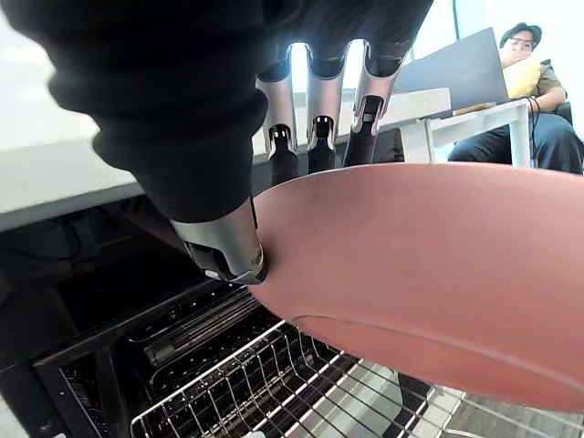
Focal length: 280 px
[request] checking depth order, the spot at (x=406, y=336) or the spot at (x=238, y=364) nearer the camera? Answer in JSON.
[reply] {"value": "spot at (x=406, y=336)"}
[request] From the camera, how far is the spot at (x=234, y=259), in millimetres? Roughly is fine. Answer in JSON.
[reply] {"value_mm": 84}
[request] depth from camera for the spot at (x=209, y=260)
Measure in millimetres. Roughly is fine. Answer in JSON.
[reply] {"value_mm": 83}
